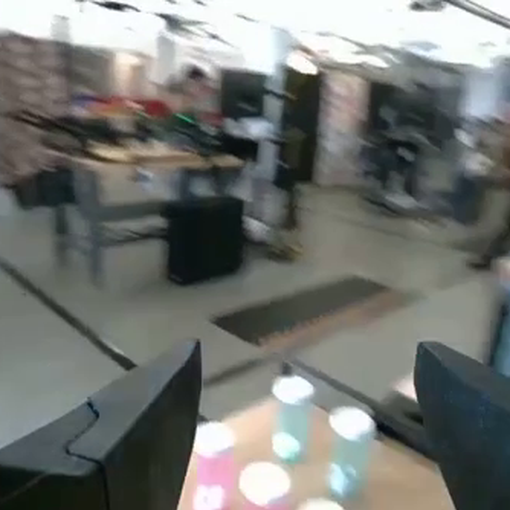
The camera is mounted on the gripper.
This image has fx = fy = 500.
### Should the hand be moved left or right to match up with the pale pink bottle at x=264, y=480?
left

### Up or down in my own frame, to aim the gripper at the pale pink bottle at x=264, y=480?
down

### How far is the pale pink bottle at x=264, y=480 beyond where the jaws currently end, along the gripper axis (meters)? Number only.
0.133

